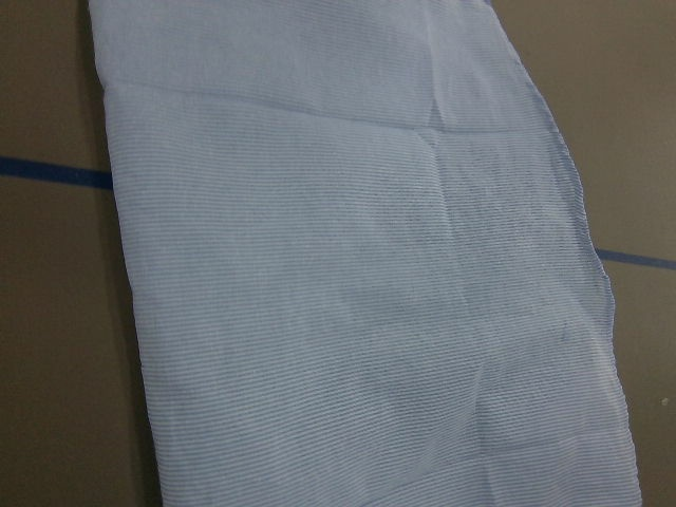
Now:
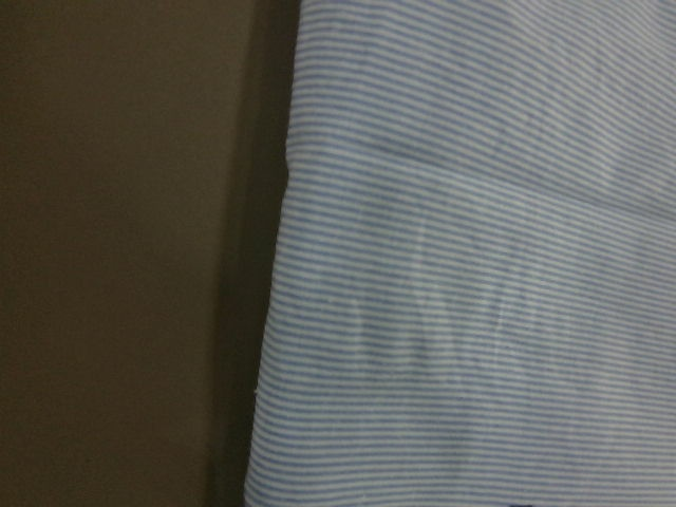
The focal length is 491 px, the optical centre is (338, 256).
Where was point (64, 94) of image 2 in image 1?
out of view
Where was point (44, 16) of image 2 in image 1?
out of view
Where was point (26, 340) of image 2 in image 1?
out of view
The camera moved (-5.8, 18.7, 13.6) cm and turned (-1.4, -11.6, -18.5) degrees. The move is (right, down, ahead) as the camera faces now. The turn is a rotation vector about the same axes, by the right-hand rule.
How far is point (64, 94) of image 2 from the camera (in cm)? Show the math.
Match in image 1: out of view, so can't triangulate
Estimated depth ≈ 12.9 cm
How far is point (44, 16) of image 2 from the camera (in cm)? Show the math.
Match in image 1: out of view, so can't triangulate
Estimated depth ≈ 12.7 cm
